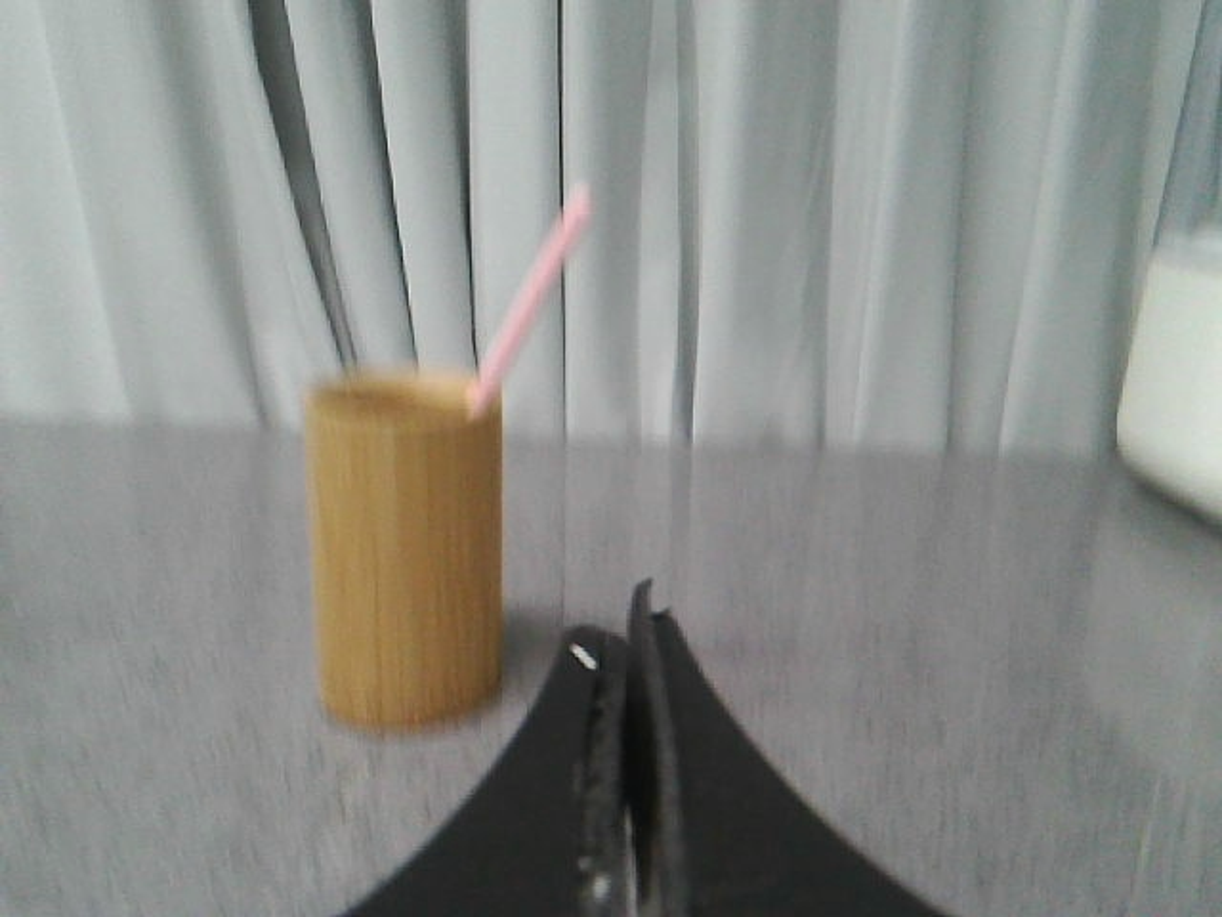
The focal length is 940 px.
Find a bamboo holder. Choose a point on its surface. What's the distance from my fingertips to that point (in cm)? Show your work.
Where the fingertips would meet: at (629, 694), depth ≈ 11.7 cm
Bamboo holder: at (405, 472), depth ≈ 36.3 cm
Ahead = object depth - fingertip depth = 36.3 - 11.7 = 24.6 cm
Right of the fingertips ≈ -8.0 cm
Down from the fingertips ≈ -1.8 cm
Total distance = √(ahead² + right² + down²) = √(24.6² + (-8.0)² + (-1.8)²) = 25.9 cm
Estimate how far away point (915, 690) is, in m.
0.422
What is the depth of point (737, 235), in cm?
73.4
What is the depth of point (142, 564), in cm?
54.4
